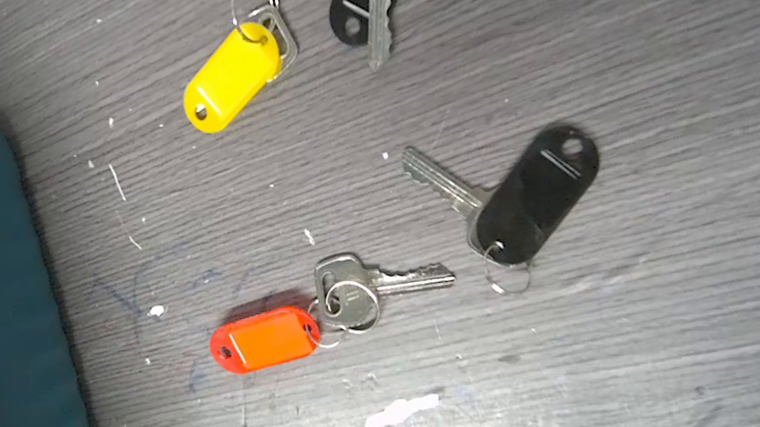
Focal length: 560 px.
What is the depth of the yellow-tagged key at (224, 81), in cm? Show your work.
Real size ≈ 5.4 cm
Edge pixels: (189, 117), (283, 23)
Size in pixels = √((283 − 189)² + (117 − 23)²) = 133 px
Depth = focal length × real size / size in pixels = 560 × 5.4 / 133 = 22.7 cm
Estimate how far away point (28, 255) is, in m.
0.25
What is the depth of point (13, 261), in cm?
24.0
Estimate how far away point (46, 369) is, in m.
0.24
